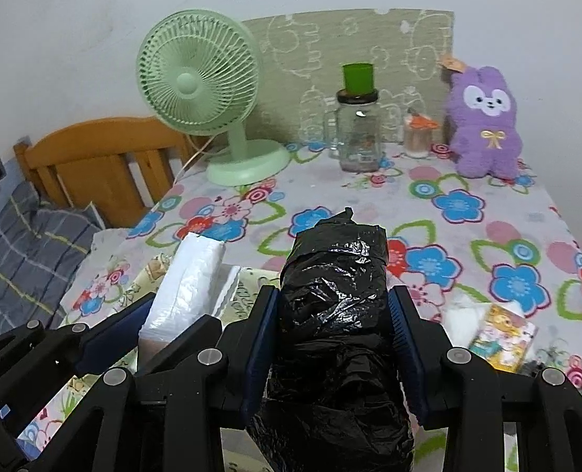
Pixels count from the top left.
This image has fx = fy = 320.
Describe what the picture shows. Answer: A black gripper is near a bundle wrapped in shiny black plastic on a table with a floral cloth, with a green fan, a glass jar and a purple plush toy farther back.
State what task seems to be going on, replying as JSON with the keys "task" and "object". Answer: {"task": "grasping or handling an object at a table", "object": "bundle wrapped in black plastic"}
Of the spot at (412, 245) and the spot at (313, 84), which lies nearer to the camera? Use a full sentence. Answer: Between the spot at (412, 245) and the spot at (313, 84), the one closer to the camera is the spot at (412, 245).
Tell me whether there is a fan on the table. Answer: Yes, a fan stands on the table.
